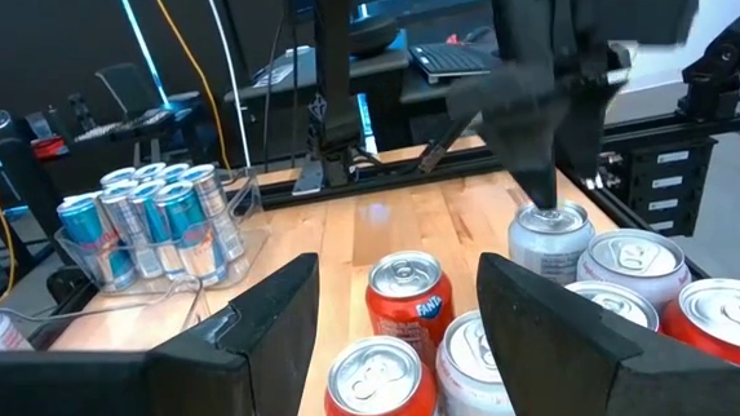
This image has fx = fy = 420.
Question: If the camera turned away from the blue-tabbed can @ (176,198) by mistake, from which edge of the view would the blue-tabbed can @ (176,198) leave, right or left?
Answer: Left

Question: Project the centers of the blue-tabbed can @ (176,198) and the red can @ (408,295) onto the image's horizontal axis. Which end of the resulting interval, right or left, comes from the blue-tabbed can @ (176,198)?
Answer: Left

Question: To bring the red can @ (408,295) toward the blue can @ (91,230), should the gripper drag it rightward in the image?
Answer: No

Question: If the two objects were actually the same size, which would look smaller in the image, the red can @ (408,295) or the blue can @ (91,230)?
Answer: The blue can

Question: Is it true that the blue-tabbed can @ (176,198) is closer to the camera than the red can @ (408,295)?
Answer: No

